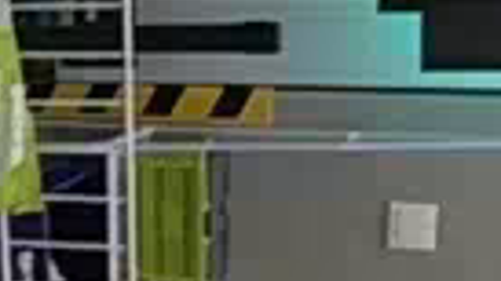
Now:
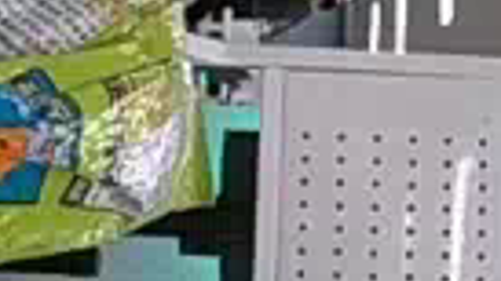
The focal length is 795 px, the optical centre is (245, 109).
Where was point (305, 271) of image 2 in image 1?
out of view
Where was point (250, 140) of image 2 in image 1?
out of view
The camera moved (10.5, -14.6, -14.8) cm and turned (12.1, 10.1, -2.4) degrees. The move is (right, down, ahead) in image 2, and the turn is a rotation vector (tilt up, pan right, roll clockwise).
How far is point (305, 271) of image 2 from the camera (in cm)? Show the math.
In image 1: out of view, so can't triangulate
Estimated depth ≈ 54.9 cm
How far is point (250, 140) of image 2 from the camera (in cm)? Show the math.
In image 1: out of view, so can't triangulate
Estimated depth ≈ 157.7 cm
